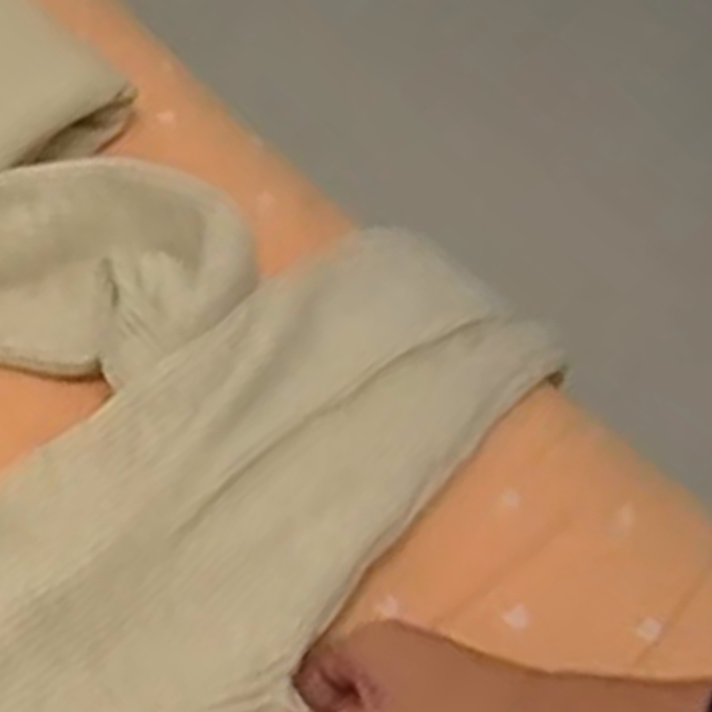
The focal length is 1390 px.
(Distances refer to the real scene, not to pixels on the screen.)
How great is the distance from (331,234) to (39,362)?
0.166m

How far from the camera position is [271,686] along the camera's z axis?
0.561 meters

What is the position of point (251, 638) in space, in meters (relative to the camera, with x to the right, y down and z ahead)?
(-0.042, 0.111, 0.569)

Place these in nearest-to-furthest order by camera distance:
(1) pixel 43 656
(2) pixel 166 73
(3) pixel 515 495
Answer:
(1) pixel 43 656 → (3) pixel 515 495 → (2) pixel 166 73

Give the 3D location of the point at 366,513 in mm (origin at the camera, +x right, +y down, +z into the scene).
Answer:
(3, 64, 593)

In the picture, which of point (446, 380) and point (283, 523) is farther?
point (446, 380)

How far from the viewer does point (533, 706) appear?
496mm

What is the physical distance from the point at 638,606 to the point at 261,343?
19.3cm

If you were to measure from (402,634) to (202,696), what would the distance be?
8.4cm

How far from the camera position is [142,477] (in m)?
0.581

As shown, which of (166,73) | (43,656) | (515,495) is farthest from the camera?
(166,73)

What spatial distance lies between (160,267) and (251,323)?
0.048 metres

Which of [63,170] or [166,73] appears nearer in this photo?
[63,170]

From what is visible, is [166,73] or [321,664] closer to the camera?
[321,664]

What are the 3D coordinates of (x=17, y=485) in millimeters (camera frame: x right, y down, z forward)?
(-142, 54, 583)

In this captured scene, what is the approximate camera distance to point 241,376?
0.611 metres

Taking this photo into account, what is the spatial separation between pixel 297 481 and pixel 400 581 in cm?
6.5

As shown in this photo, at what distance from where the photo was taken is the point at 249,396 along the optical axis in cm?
60.9

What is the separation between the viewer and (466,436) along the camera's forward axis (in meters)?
0.630

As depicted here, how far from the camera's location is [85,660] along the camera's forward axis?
0.569 metres

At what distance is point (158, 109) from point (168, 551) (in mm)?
276

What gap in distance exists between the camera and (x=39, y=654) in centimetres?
56.8

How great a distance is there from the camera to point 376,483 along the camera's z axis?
0.604m
